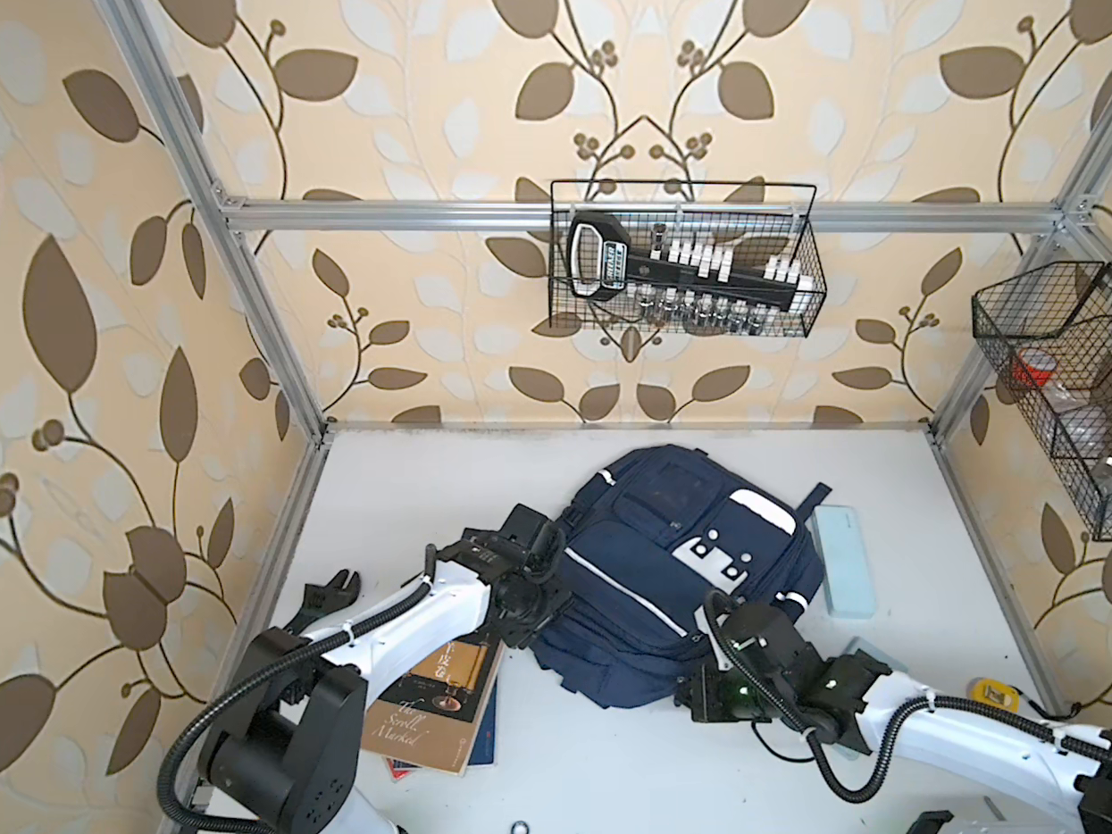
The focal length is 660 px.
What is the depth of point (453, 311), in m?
1.08
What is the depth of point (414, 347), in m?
1.13
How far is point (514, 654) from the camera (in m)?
0.94
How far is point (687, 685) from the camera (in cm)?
81.6
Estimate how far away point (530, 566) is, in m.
0.74
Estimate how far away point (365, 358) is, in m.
1.15
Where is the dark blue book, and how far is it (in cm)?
(485, 739), 85.1 cm
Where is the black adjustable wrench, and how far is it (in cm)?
(340, 592), 99.9 cm
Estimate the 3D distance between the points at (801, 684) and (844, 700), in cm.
6.0
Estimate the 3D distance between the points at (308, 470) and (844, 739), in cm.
102.7
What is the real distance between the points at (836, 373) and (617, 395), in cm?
39.3
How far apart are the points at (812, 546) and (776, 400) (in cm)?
33.5
